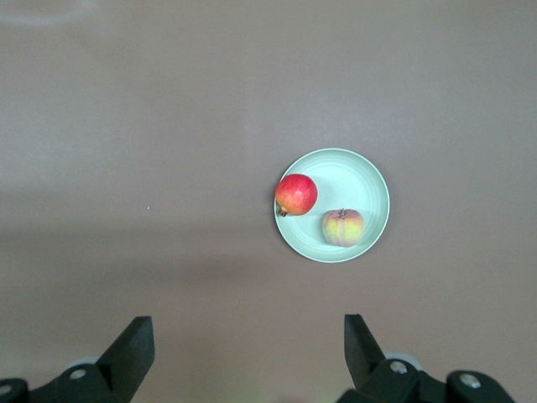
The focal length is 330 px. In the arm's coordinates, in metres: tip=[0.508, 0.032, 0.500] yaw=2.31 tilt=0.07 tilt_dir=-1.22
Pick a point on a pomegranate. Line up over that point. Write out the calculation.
Pomegranate: at (297, 189)
Spot straight below the gripper: (278, 211)
Gap right in the picture: about 0.037 m
Gap up in the picture: about 0.045 m
Picture right, in the arm's axes = (cos(yaw), sin(yaw)) = (cos(2.31), sin(2.31)) = (-0.674, 0.739)
Picture up, in the arm's axes = (-sin(yaw), cos(yaw)) = (-0.739, -0.674)
Move = gap right * picture right + gap up * picture up = 0.037 * (-0.674, 0.739) + 0.045 * (-0.739, -0.674) = (-0.058, -0.003) m
New position = tip + move = (0.508, 0.032) + (-0.058, -0.003) = (0.450, 0.029) m
Distance to move = sqrt((-0.058)^2 + (-0.003)^2) = 0.058 m
Lined up before moving (within 0.02 m)? 0.058 >= 0.02, so no
